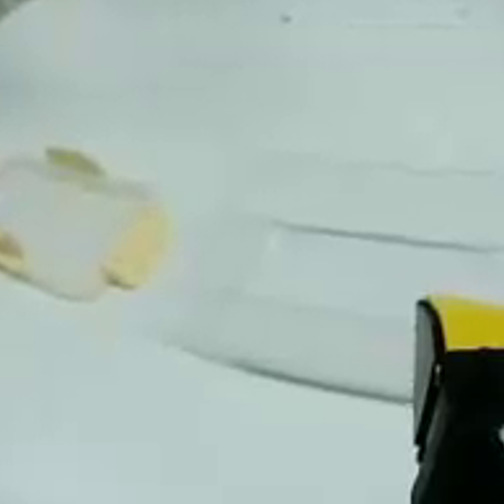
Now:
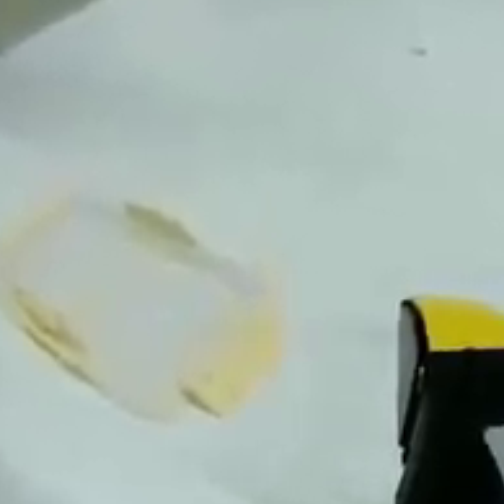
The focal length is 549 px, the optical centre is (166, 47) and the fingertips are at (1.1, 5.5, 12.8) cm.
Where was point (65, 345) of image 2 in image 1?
[8, 255]
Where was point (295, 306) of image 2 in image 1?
[191, 207]
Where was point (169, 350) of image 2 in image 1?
[90, 250]
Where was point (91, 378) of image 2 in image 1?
[30, 278]
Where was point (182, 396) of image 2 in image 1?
[103, 280]
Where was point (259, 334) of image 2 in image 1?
[161, 229]
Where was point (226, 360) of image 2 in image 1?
[135, 251]
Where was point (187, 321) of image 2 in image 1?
[103, 228]
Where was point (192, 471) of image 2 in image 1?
[113, 331]
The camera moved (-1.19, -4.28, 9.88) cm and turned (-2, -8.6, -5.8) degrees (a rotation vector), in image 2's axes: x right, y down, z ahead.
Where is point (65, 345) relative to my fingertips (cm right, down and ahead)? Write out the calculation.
Same point in image 1: (8, 255)
Lens distortion: too large to triangulate
Depth ≈ 28.3 cm
Right of the camera ≈ -5.9 cm
Down from the camera ≈ 17.4 cm
From the fingertips = (right, down, depth) − fingertips = (-5.9, 17.4, 28.3) − (1.1, 5.5, 12.8) = (-7.0, 11.9, 15.5) cm
Is that point where the fingertips would close? no
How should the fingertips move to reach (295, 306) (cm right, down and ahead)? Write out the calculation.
Same point in image 1: (191, 207)
Lens distortion: too large to triangulate
Depth ≈ 28.2 cm
Right of the camera ≈ 7.4 cm
Down from the camera ≈ 14.8 cm
From the fingertips = (right, down, depth) − fingertips = (7.4, 14.8, 28.2) − (1.1, 5.5, 12.8) = (6.3, 9.3, 15.4) cm
Is that point where the fingertips would close? no
